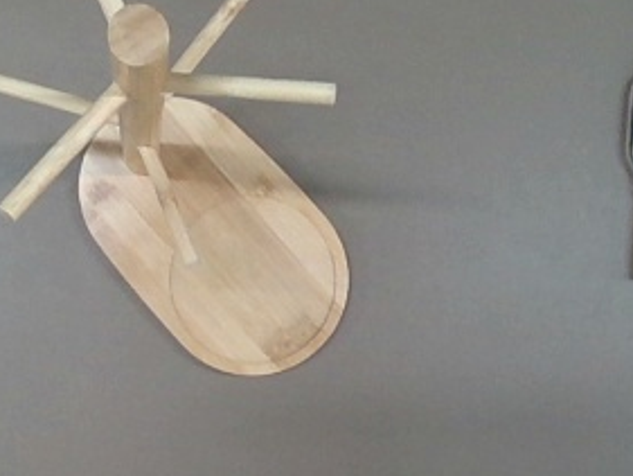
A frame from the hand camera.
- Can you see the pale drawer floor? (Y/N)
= N.
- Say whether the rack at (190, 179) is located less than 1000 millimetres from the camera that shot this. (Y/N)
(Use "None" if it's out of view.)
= Y.
